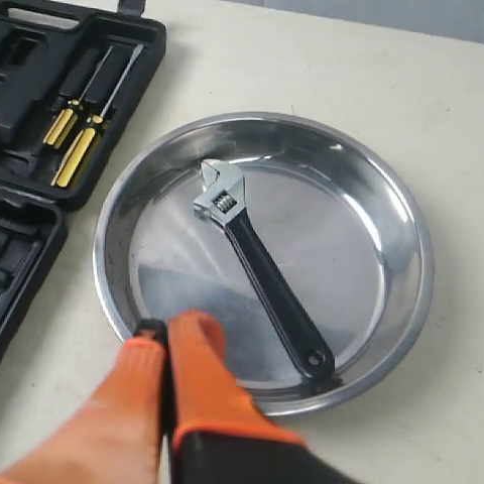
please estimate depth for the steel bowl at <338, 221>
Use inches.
15 in
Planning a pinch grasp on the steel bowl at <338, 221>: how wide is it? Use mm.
232 mm
